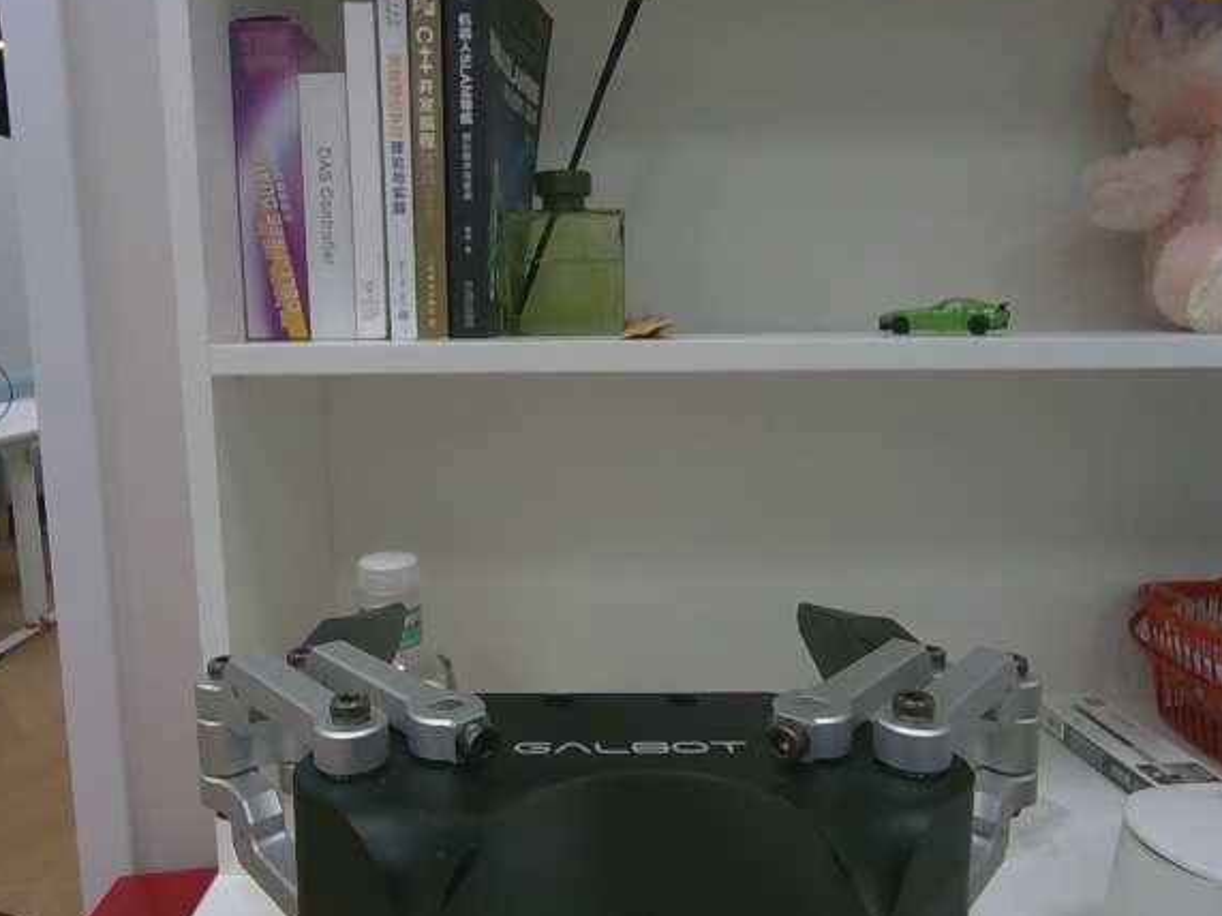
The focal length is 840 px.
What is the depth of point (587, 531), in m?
0.76
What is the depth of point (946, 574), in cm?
76.1
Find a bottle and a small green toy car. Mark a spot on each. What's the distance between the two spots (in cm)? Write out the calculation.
Bottle: pixel (396, 566), depth ≈ 54.1 cm
Small green toy car: pixel (976, 317), depth ≈ 53.3 cm
Offset in the image plane ≈ 40.2 cm
Depth offset = 54.1 − 53.3 = 0.8 cm
Total distance = √(offset in the image plane² + depth offset²) = √(40.2² + 0.8²) = 40.2 cm
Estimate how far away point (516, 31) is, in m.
0.61
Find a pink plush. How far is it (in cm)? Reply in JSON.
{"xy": [1171, 191], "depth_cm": 61.0}
